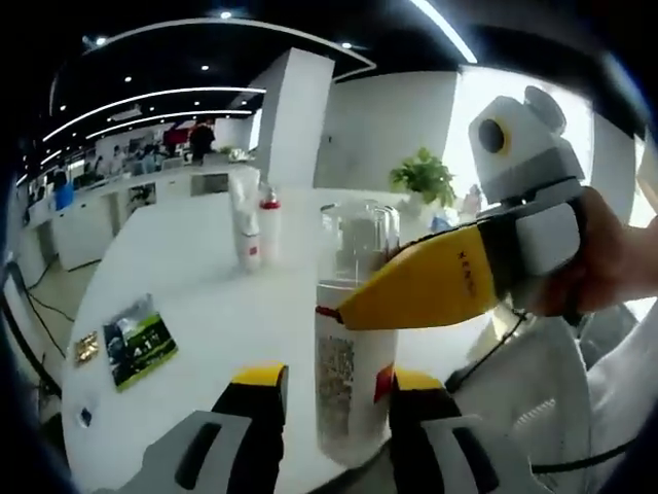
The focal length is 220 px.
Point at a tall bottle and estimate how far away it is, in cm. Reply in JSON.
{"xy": [355, 360], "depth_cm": 7.0}
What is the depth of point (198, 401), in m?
0.165
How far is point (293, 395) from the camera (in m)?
0.204
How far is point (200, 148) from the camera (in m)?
3.147
